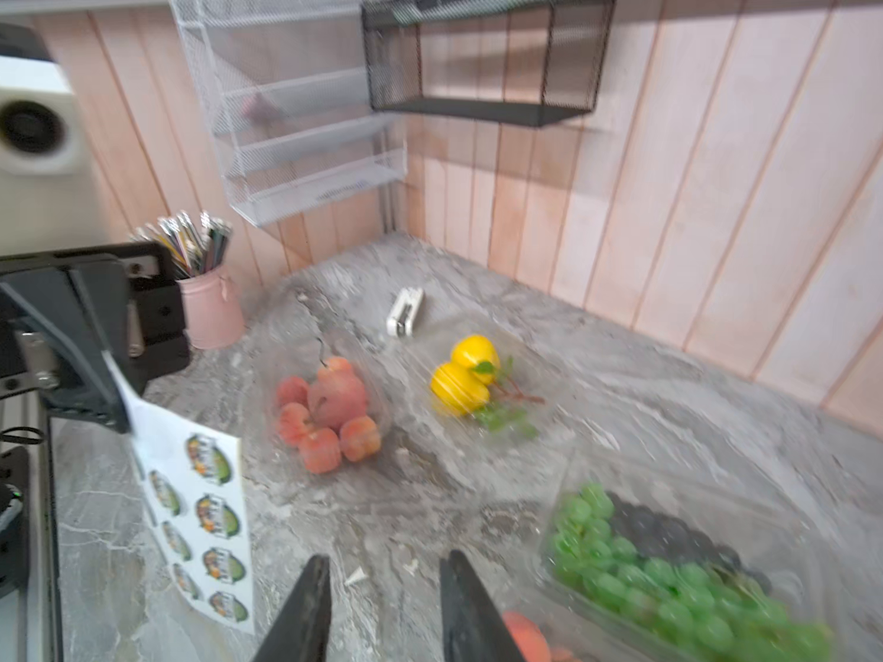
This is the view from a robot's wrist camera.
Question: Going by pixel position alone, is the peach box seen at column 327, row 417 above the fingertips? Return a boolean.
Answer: true

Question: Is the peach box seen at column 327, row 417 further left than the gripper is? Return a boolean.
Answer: true

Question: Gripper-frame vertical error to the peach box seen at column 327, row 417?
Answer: down 17.0 cm

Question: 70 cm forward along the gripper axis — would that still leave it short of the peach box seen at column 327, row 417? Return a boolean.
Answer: false

